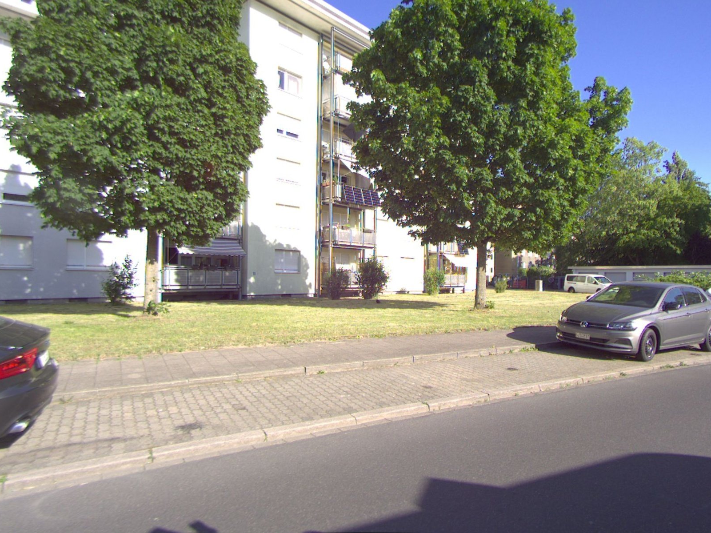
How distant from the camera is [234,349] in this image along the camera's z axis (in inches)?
307

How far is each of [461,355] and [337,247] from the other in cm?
2378

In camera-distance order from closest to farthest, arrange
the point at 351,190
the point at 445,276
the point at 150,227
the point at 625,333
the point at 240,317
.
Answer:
the point at 625,333, the point at 150,227, the point at 240,317, the point at 351,190, the point at 445,276

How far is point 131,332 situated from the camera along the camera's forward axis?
30.5 feet

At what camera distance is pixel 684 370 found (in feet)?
23.9

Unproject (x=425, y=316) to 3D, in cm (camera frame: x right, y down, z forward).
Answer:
(207, 142, 1285)

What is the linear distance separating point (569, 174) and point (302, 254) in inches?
745

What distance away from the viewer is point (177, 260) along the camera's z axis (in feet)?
83.5

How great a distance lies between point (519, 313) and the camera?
14.2 m

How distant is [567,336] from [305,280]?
854 inches

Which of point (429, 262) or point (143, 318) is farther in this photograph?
point (429, 262)

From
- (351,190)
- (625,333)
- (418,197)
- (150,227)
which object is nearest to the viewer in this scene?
(625,333)

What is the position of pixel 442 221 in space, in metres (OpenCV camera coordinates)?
(2.94, -1.46, 14.71)

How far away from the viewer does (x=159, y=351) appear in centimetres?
737

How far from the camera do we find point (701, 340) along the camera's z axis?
924 cm

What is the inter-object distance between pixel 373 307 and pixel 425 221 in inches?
147

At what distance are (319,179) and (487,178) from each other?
18.5m

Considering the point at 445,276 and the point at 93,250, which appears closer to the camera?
the point at 93,250

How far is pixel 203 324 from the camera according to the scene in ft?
35.5

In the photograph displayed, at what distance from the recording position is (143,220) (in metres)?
10.3

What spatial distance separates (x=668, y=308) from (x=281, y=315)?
382 inches

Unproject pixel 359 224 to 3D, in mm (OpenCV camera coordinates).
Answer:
(315, -2999, 32729)

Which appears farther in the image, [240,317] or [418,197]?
[418,197]
